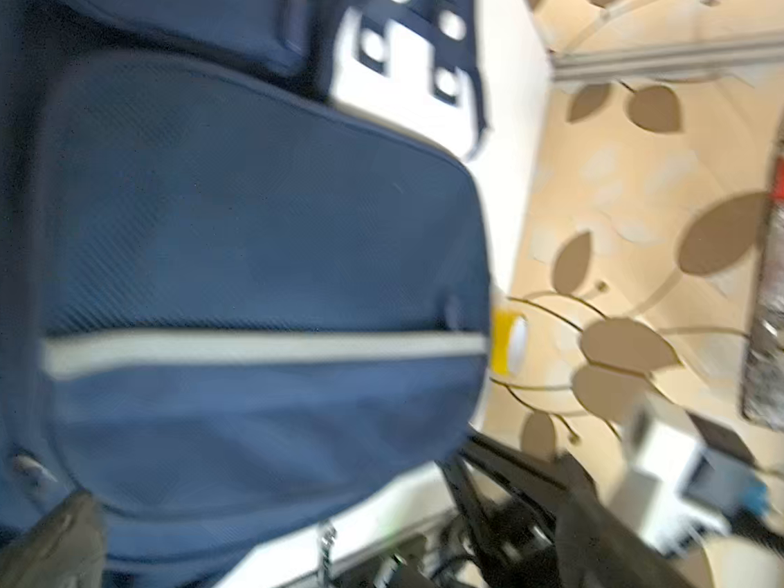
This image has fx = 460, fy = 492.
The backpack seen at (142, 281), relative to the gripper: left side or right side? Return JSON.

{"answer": "left"}

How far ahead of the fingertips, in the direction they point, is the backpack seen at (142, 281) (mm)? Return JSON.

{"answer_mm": 78}

